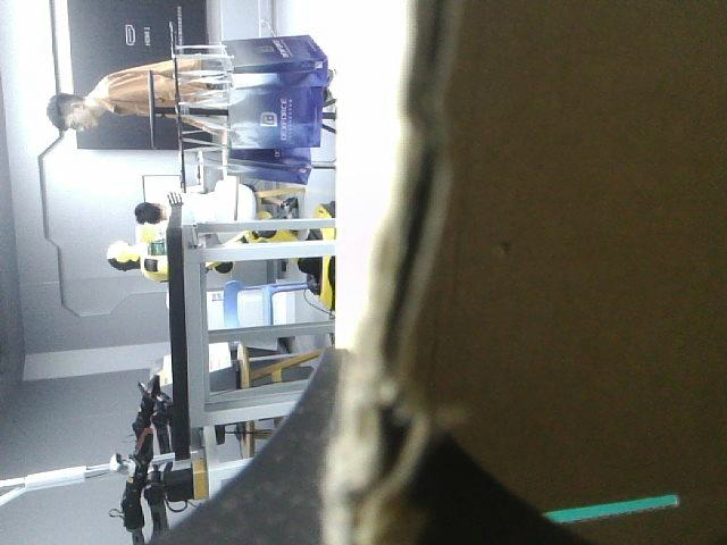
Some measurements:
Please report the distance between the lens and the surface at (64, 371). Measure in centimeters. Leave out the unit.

432.2

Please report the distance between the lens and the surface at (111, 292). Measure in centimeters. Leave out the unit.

444.8

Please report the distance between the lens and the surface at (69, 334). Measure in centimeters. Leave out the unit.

442.5

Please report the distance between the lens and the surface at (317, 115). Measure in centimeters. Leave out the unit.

210.1

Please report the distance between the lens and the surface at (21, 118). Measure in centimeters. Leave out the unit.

436.8

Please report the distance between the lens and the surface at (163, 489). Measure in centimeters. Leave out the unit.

144.3

